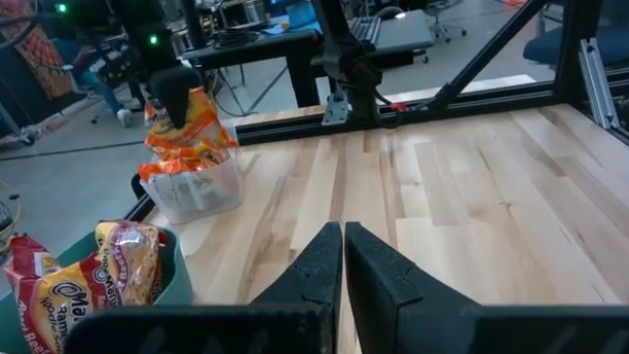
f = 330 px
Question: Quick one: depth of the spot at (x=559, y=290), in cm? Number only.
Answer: 30

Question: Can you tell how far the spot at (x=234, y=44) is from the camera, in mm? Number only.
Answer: 1041

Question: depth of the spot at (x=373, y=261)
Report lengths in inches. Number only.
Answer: 3

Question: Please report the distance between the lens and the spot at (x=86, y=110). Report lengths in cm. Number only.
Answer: 500

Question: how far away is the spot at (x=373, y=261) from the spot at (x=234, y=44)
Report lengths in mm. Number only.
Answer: 1091

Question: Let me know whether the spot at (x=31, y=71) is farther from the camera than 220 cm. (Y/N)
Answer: Y.

